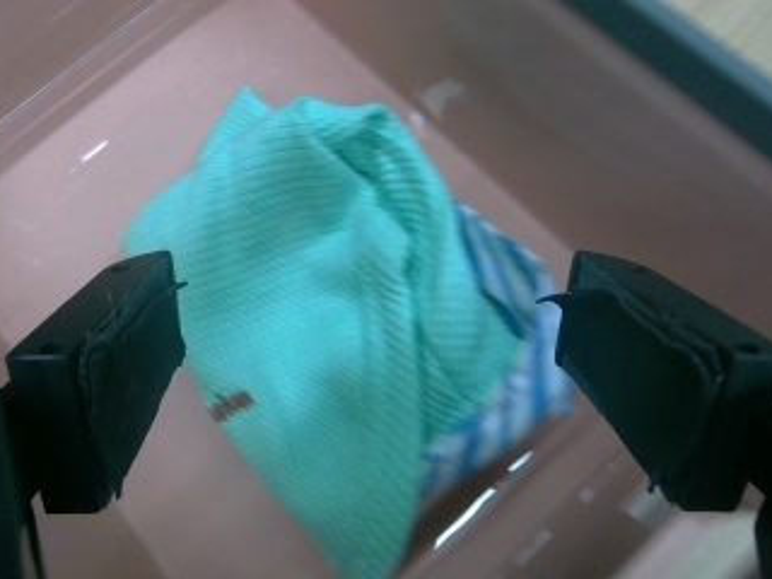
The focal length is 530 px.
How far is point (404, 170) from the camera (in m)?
0.145
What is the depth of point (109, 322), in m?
0.077
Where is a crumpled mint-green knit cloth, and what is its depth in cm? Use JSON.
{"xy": [329, 314], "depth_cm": 15.2}
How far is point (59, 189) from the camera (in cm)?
20.7
